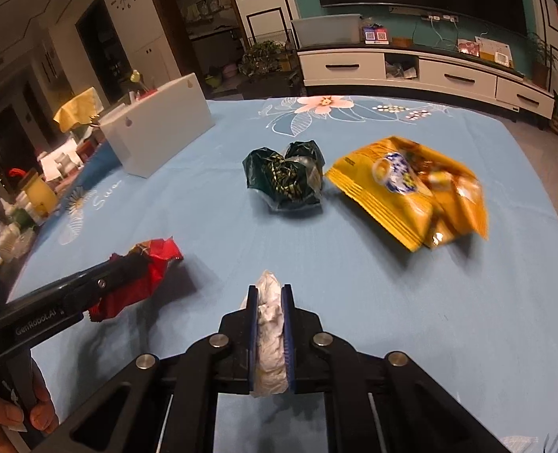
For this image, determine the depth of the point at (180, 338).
Depth: 165mm.
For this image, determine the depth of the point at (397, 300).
Depth: 151mm.
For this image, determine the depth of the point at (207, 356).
Depth: 65mm.
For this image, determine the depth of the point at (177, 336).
Depth: 167mm.
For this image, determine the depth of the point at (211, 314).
Depth: 176mm.
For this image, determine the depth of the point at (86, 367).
Depth: 151mm.
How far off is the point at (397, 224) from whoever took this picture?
It's 147mm away.
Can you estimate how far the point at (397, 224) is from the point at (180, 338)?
That's roughly 179mm.
